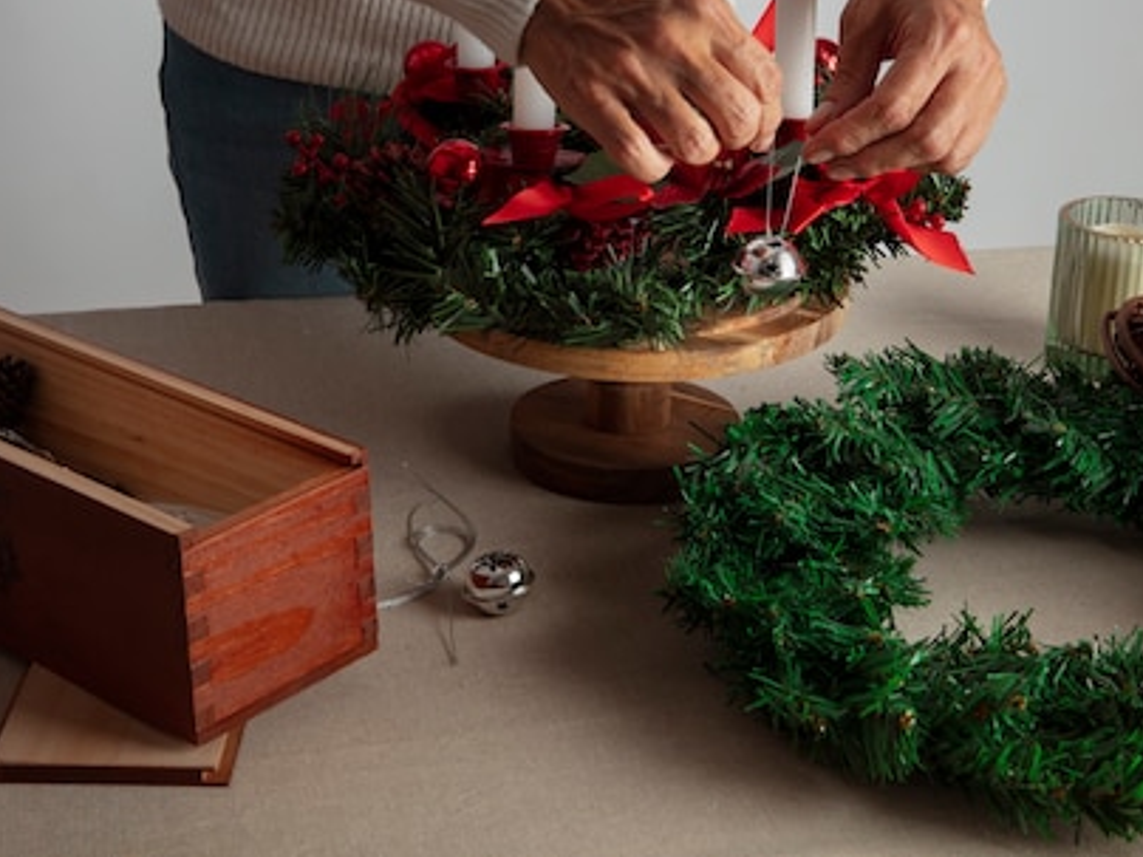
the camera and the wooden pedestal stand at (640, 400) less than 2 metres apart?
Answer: Yes
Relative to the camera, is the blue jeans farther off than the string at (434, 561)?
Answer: Yes
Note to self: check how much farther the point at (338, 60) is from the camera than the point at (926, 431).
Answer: 0.30 metres more distance.
